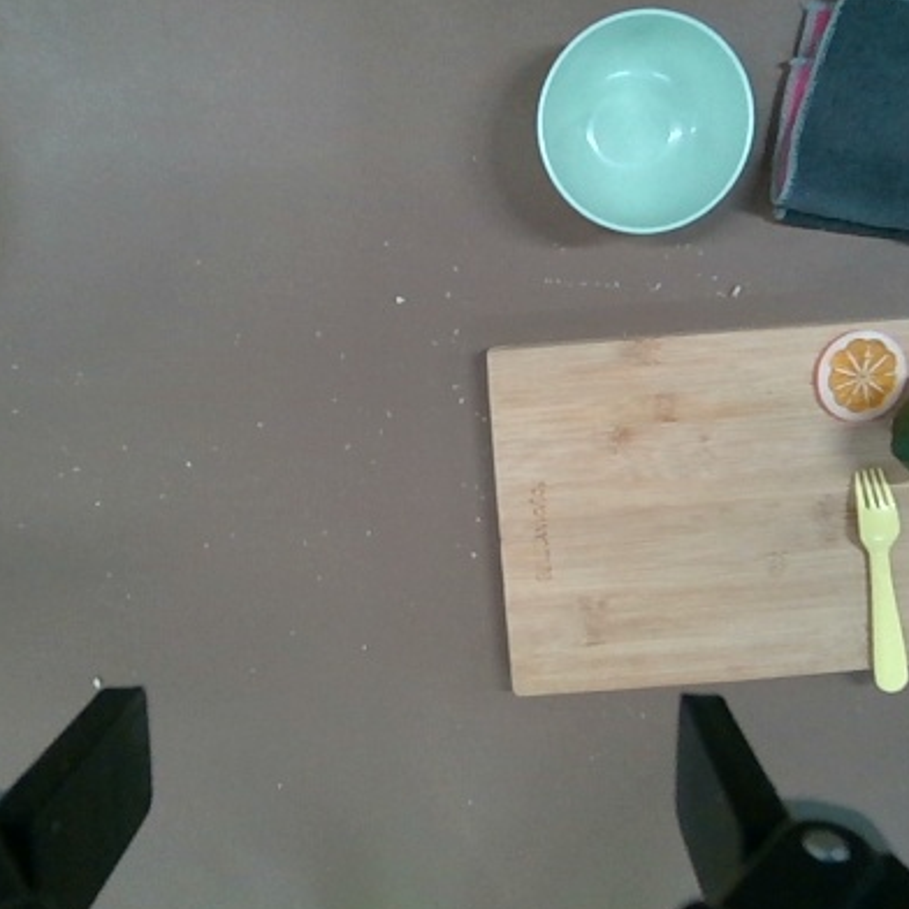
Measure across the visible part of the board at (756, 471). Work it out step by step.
Actual size ≈ 23.6 cm
Edge pixels: (746, 332), (771, 677)
Apparent size = sqrt((771 - 746)^2 + (677 - 332)^2) = 346 px
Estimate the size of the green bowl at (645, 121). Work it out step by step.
Actual size ≈ 12.3 cm
Edge pixels: (645, 10), (645, 235)
Apparent size = 235 - 10 = 225 px
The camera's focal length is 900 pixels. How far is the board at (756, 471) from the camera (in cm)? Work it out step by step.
Depth = focal length * actual size / apparent size = 900 * 23.6 / 346 = 61.4 cm
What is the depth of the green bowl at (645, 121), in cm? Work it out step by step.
Depth = focal length * actual size / apparent size = 900 * 12.3 / 225 = 49.2 cm
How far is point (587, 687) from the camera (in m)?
0.603
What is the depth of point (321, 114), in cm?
54.3
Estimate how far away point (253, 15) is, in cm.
53.1
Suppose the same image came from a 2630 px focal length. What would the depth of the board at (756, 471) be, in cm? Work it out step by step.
Depth = focal length * actual size / apparent size = 2630 * 23.6 / 346 = 179.4 cm
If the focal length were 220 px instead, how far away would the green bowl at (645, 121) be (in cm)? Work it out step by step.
Depth = focal length * actual size / apparent size = 220 * 12.3 / 225 = 12.0 cm
